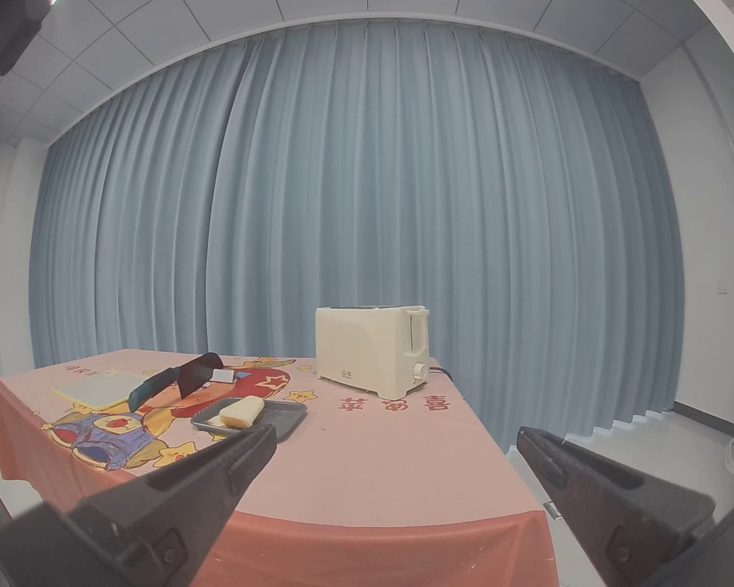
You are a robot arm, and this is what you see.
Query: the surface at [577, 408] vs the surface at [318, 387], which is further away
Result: The surface at [577, 408].
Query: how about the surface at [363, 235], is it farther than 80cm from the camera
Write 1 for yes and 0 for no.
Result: 1
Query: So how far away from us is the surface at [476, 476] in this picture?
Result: 20.5cm.
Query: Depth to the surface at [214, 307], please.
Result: 128.0cm.
